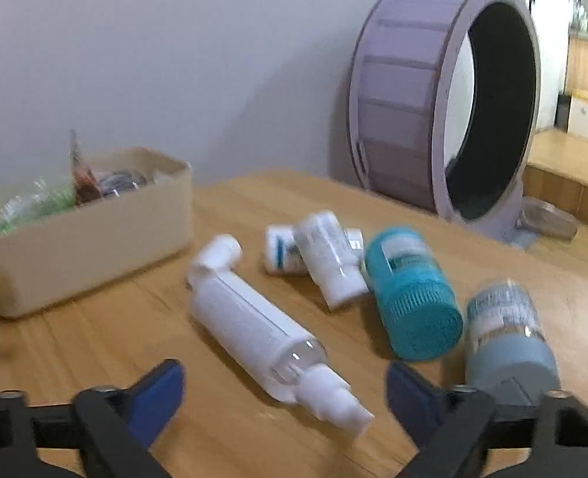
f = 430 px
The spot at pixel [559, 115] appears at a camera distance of 2.644 m.
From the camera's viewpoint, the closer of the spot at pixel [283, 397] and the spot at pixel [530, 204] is the spot at pixel [283, 397].
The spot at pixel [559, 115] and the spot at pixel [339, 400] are 3.260 m apart.
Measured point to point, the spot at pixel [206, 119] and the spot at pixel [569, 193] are 1.649 m apart.
